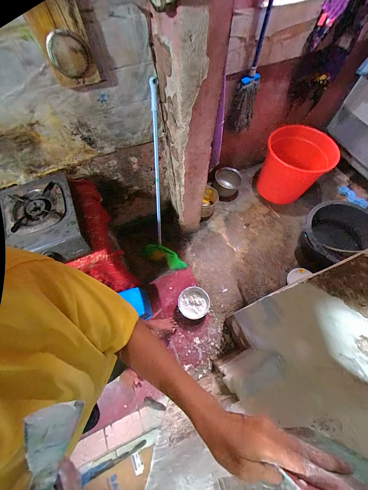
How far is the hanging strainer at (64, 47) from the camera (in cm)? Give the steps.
Endpoints: (67, 29), (68, 77)
Actual span ≈ 13.7 cm
Span in the image = √((68 - 67)² + (77 - 29)²) = 48 px
Focal length ≈ 200 px
Depth = focal length · actual span / span in the image = 200 · 13.7 / 48 = 57.1 cm
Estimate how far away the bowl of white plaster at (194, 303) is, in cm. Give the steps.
Endpoints: (193, 286), (193, 320)
Actual span ≈ 22.5 cm
Span in the image = 320 - 286 = 34 px
Depth = focal length · actual span / span in the image = 200 · 22.5 / 34 = 132.4 cm
